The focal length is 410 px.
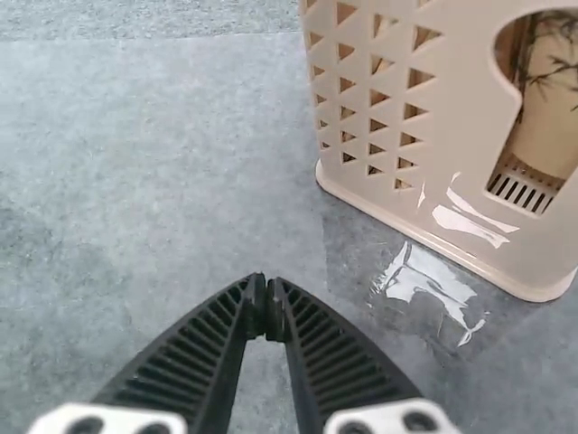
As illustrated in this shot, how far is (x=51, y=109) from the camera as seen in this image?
0.32m

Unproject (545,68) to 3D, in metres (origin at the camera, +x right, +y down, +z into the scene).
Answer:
(0.072, -0.043, 0.118)

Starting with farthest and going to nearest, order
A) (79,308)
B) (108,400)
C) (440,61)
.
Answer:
(79,308) → (440,61) → (108,400)

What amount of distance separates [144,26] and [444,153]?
1.106 feet

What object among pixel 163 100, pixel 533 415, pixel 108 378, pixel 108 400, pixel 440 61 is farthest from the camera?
pixel 163 100

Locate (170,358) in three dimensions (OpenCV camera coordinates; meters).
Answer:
(-0.029, 0.032, 0.092)

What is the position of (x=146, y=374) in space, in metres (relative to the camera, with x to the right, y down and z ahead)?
(-0.032, 0.033, 0.086)

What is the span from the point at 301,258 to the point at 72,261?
0.13 m

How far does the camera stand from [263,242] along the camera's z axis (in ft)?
0.77

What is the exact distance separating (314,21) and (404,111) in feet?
0.16

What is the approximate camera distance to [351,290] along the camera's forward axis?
0.694 feet

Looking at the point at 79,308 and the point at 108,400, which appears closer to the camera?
the point at 108,400

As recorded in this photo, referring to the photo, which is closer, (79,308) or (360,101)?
(360,101)

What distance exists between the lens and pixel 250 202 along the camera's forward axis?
25.0cm

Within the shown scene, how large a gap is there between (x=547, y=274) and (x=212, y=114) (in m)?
0.23

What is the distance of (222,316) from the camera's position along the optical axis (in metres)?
0.11

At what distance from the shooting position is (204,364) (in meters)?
0.09

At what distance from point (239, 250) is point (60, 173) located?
14.8 cm

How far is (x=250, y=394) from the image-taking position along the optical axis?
0.617 ft

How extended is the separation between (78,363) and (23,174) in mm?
155

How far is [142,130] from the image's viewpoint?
0.30m

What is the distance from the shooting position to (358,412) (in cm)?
7.5
